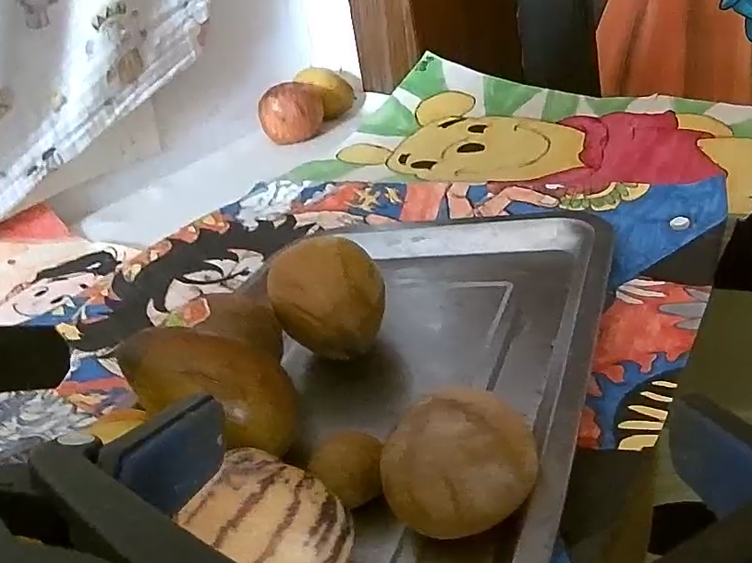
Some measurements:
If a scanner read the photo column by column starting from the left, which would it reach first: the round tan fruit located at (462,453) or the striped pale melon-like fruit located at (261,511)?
the striped pale melon-like fruit
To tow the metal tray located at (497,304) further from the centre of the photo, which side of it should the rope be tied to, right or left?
right
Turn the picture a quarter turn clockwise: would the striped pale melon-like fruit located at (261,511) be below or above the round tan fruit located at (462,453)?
above
